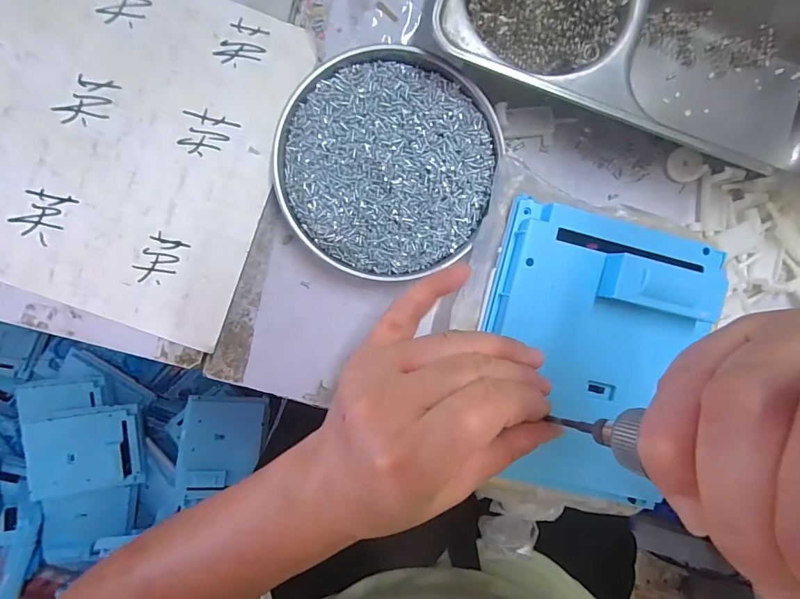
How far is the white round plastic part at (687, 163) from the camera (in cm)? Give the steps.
Edges: (665, 165), (708, 165)
Real size ≈ 2.8 cm
Size in pixels = 708 - 665 = 43 px
Focal length ≈ 420 px
Distance from the camera = focal length × real size / size in pixels = 420 × 2.8 / 43 = 27.3 cm
